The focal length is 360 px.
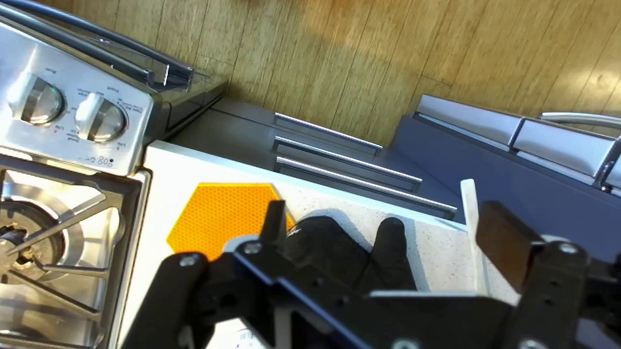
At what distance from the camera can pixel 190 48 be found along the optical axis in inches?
49.88

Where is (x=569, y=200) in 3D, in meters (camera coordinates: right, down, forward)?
(0.450, 0.043, 0.625)

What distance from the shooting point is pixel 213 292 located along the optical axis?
4.29 inches

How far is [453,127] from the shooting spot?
1095 mm

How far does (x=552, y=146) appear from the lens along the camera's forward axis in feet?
2.371

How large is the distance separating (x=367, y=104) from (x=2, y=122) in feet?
3.818

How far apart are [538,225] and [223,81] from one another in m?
0.965

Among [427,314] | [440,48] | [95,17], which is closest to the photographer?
[427,314]

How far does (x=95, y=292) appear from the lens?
1.776 feet

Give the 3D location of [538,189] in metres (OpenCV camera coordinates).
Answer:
(0.439, 0.026, 0.694)

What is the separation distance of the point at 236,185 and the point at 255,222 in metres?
0.061

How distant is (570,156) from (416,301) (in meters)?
0.748

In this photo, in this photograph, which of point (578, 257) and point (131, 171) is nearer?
point (578, 257)

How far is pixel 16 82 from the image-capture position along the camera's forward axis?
40.9 cm

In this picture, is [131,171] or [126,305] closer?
[131,171]

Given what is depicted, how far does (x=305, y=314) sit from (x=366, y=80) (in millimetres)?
1360

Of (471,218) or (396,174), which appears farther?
(396,174)

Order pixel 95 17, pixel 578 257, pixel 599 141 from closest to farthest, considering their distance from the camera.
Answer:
pixel 578 257
pixel 599 141
pixel 95 17

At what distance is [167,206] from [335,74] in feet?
3.288

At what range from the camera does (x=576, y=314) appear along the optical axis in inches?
3.18

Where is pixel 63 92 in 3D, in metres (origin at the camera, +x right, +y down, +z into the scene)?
(-0.295, -0.099, 0.423)

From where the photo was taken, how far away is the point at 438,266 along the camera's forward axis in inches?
22.23

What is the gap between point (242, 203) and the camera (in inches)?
19.40
